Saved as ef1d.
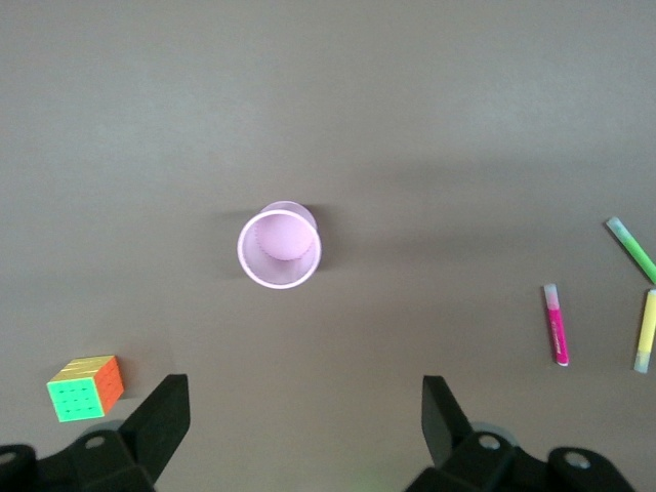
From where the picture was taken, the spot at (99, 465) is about 9.4 centimeters away.
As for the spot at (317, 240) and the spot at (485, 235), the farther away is the spot at (485, 235).
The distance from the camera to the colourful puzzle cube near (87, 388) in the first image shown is 50.9 centimeters.
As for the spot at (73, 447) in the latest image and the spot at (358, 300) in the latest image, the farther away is the spot at (358, 300) in the latest image.
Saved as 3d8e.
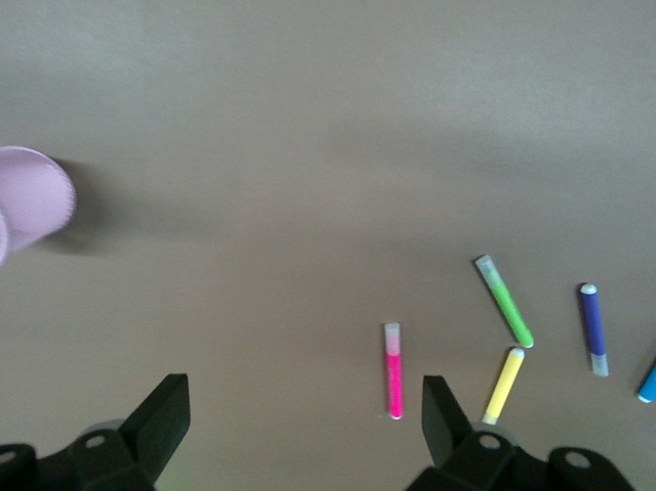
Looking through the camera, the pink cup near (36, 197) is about 31.8 centimeters away.
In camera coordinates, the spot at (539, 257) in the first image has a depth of 55.3 centimeters.
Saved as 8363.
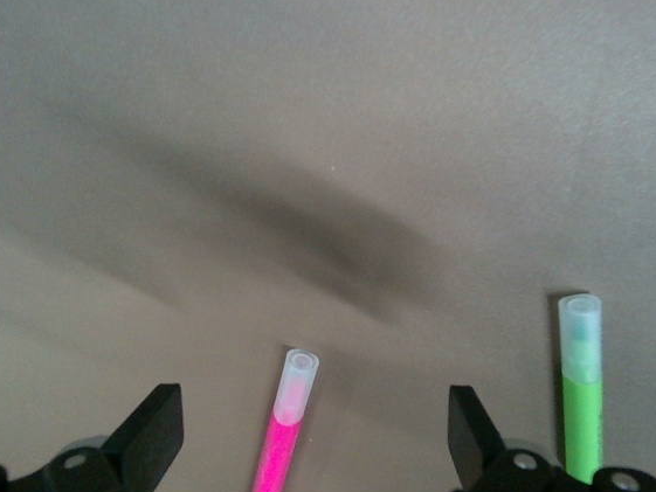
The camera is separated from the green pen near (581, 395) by 18.5 centimeters.
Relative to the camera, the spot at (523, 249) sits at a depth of 17.2 centimeters.
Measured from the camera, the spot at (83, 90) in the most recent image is 17.8 centimeters away.
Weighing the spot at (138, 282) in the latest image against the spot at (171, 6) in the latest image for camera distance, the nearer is the spot at (171, 6) in the latest image.
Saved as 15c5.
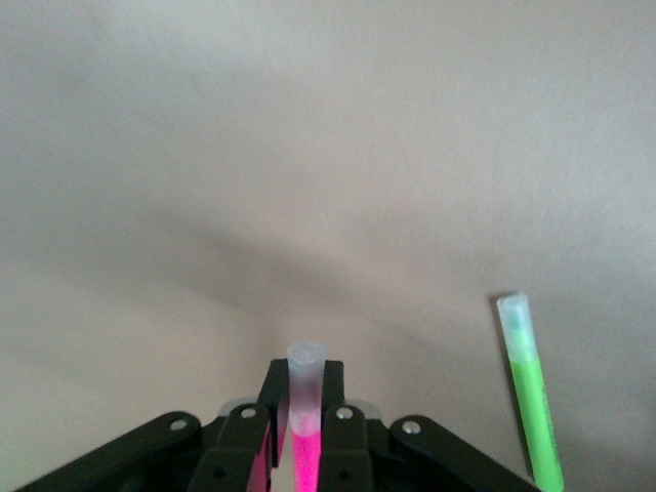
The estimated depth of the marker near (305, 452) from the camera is 17.4 centimeters.
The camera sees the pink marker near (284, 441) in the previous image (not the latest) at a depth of 23.1 centimeters.
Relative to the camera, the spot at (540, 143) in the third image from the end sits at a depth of 37.6 centimeters.
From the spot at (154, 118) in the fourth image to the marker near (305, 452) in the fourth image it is 18.3 centimeters.
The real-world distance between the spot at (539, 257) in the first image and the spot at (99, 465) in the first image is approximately 57.7 centimeters.
